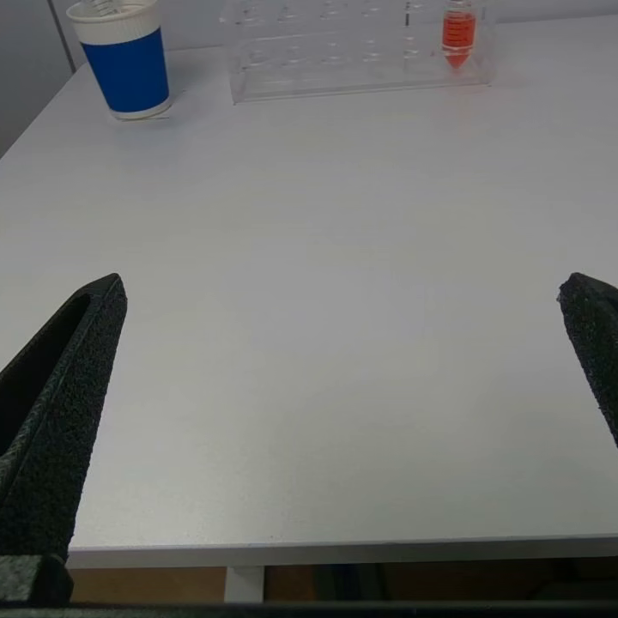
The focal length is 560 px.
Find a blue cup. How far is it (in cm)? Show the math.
Pixel: (125, 55)
Edge pixels: (87, 63), (164, 52)
Size in the image = √((164 - 87)² + (63 - 52)²) = 78 px
Physical size ≈ 6.9 cm
Distance = focal length × physical size / size in the image = 560 × 6.9 / 78 = 49.5 cm
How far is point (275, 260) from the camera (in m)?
0.345
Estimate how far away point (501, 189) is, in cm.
38.3
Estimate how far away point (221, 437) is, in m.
0.252
